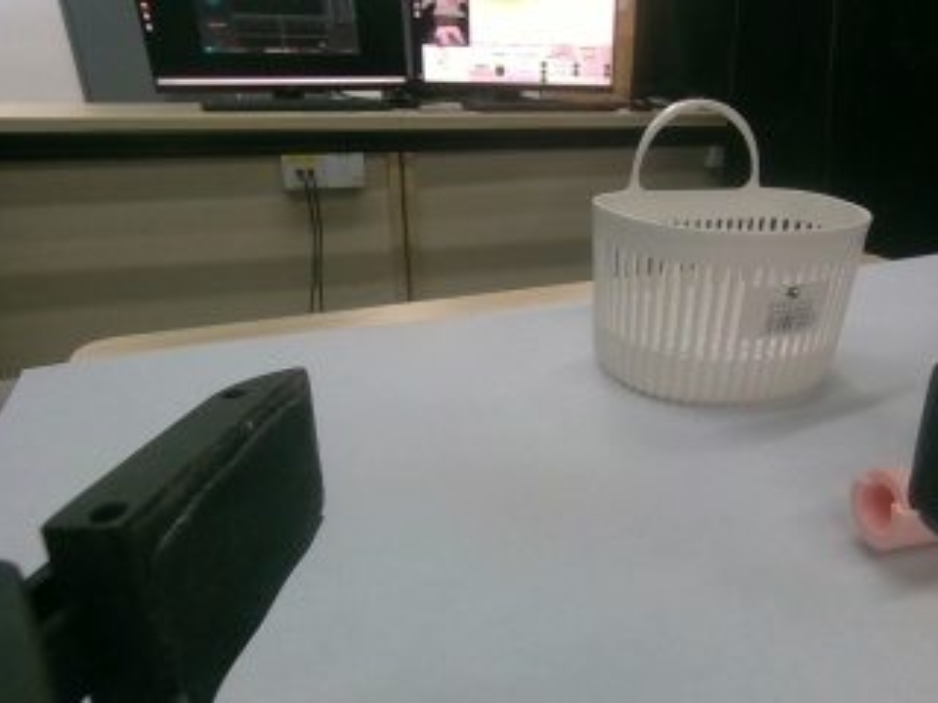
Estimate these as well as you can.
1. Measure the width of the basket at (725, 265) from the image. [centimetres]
14.3 cm
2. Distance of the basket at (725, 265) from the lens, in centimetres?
31.3 cm
